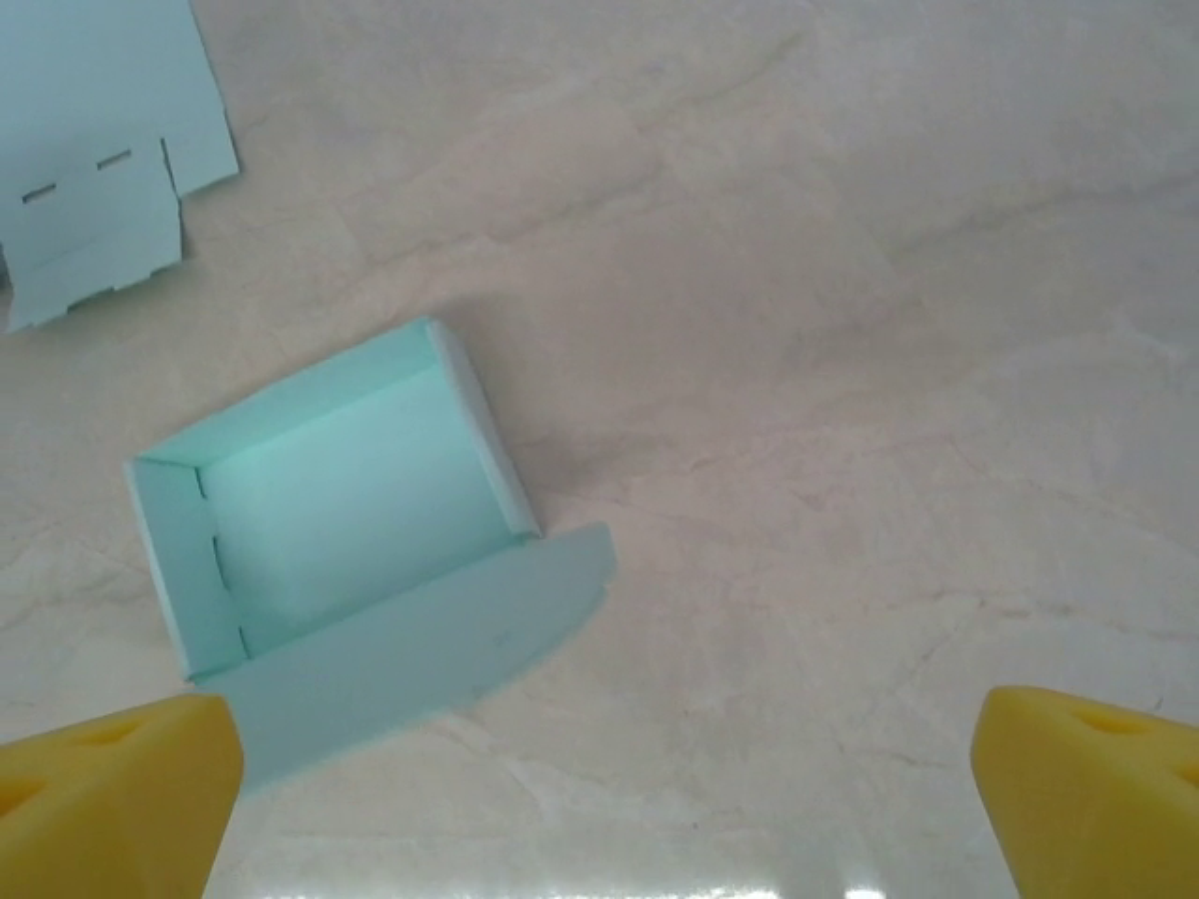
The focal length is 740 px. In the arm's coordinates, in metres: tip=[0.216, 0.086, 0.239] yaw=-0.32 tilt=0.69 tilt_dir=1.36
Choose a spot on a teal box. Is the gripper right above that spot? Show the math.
Teal box: pixel (356, 575)
Going straight down, the gripper lands at: (647, 654)
Gap right in the picture ≈ -0.131 m
Gap up in the picture ≈ 0.034 m
Picture right, in the arm's axes = (cos(yaw), sin(yaw)) = (cos(-0.32), sin(-0.32)) = (0.949, -0.315)
Picture up, in the arm's axes = (-sin(yaw), cos(yaw)) = (0.315, 0.949)
Move = gap right × picture right + gap up × picture up = -0.131 × (0.949, -0.315) + 0.034 × (0.315, 0.949) = (-0.114, 0.074) m
New position = tip + move = (0.216, 0.086) + (-0.114, 0.074) = (0.102, 0.160) m
Distance to move = √((-0.114)² + 0.074²) = 0.136 m
Lined up (within 0.02 m)? 0.136 ≥ 0.02, so no
